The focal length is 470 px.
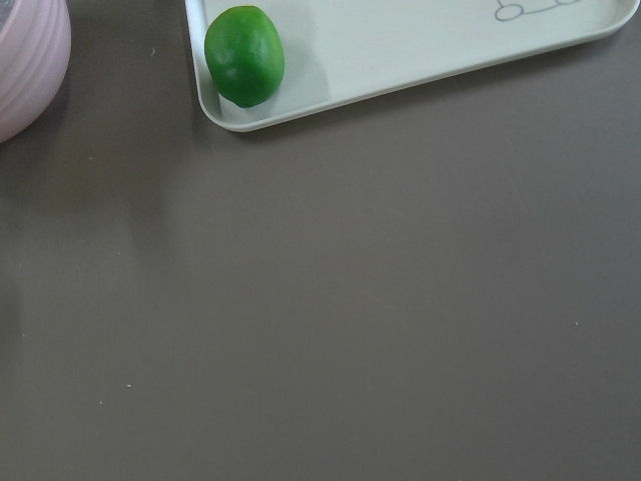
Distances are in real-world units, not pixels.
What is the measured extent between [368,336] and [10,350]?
0.838 feet

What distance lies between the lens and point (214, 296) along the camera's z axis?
0.316 m

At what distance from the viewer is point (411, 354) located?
285 mm

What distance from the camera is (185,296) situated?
1.047ft

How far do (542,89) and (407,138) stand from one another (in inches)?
3.72

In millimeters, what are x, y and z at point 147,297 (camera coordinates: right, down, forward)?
(-120, 37, 324)

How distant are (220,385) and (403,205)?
16.7 centimetres

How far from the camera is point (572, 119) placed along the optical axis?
30.3cm

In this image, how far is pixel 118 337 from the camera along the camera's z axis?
320mm

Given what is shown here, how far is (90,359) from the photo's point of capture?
0.320 m

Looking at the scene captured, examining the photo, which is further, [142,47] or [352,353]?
[142,47]

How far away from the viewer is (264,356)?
30.0cm

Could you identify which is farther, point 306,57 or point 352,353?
point 306,57

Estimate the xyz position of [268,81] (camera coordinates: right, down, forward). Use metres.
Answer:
(-0.035, -0.109, 0.314)

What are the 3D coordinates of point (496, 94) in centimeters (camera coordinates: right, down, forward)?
(11.9, -10.1, 31.6)

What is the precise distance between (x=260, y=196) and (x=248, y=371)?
0.388ft

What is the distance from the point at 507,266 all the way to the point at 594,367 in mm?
74

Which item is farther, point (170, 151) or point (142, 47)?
point (142, 47)

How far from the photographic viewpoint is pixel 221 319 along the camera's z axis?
0.311 m

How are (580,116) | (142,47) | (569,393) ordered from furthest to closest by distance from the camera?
(142,47), (580,116), (569,393)

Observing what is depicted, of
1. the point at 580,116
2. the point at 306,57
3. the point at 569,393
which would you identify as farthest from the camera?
the point at 306,57

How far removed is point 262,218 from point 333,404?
131 mm

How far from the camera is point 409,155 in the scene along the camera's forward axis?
0.316 m
